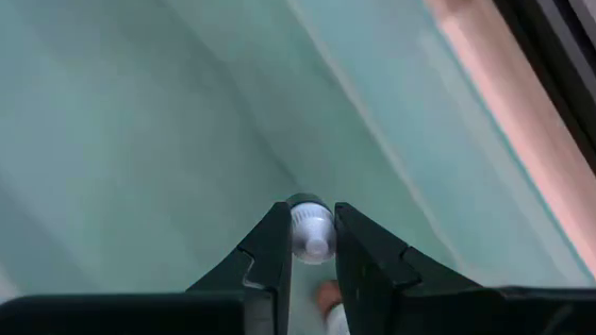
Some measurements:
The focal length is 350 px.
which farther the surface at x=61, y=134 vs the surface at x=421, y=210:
The surface at x=421, y=210.
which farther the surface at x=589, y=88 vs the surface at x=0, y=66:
The surface at x=589, y=88.
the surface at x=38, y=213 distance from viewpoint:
5.5 inches.
